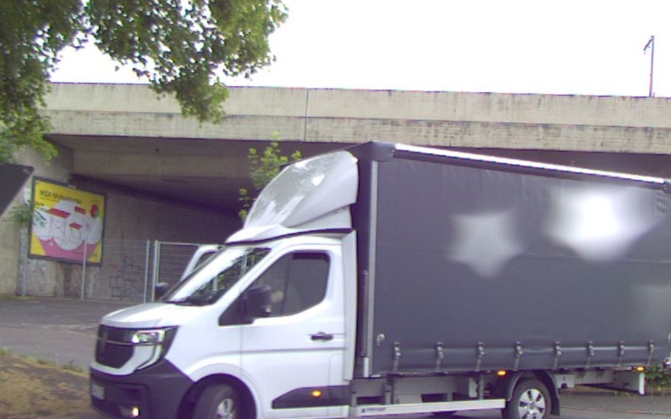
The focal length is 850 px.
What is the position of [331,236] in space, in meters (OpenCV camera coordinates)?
(-0.05, 0.29, 9.30)

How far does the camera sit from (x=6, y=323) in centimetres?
2033

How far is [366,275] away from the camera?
30.2ft

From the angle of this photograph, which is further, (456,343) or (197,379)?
(456,343)

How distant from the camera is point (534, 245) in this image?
1047 cm

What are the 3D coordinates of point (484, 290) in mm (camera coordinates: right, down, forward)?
(1755, 917, 9973)

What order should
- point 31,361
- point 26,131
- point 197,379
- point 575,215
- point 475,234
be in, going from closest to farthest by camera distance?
1. point 197,379
2. point 475,234
3. point 575,215
4. point 31,361
5. point 26,131

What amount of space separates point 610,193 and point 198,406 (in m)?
6.09

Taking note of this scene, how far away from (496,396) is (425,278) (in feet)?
6.05

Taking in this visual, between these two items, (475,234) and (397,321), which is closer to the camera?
(397,321)

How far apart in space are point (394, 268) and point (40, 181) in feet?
80.3

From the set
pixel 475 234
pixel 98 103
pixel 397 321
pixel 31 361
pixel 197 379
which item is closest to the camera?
pixel 197 379

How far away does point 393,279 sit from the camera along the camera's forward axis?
30.8ft

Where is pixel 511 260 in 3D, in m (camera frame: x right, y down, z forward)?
(2.13, 0.61, 10.27)

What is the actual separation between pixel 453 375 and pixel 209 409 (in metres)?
3.51

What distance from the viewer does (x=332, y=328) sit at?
9.11 meters

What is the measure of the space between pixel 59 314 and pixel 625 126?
1804 cm

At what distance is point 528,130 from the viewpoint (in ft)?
90.9

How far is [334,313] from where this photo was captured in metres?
9.12

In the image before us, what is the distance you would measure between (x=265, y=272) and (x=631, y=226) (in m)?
5.22

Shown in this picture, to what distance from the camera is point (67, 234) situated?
32113 millimetres

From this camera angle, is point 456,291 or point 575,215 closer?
point 456,291

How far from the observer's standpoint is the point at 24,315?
22.5 meters
